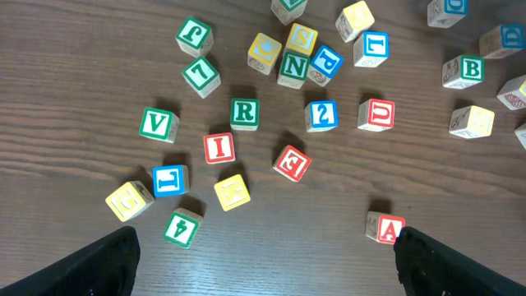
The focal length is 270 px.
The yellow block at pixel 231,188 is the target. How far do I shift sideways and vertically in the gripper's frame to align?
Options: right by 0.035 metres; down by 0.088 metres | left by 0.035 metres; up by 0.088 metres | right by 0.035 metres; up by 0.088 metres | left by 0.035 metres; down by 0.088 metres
left by 0.035 metres; down by 0.088 metres
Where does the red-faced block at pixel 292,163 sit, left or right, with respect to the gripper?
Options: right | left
right
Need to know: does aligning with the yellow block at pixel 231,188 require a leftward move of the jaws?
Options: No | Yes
Yes
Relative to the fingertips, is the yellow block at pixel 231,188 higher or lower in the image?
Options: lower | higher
higher
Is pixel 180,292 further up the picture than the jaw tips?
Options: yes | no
no
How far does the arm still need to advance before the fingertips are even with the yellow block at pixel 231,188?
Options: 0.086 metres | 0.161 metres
0.161 metres
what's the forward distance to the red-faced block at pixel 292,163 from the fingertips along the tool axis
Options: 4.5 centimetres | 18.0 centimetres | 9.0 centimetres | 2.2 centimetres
18.0 centimetres
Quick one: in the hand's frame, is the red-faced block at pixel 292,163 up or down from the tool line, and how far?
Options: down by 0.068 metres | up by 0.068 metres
down by 0.068 metres
